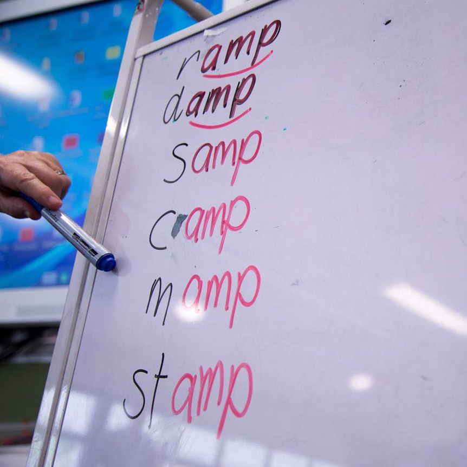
In reality, the marker barrel located at <76, 236> is 1.7 centimeters wide.
As far as I can tell, the marker barrel located at <76, 236> is 73.5 centimeters from the camera.
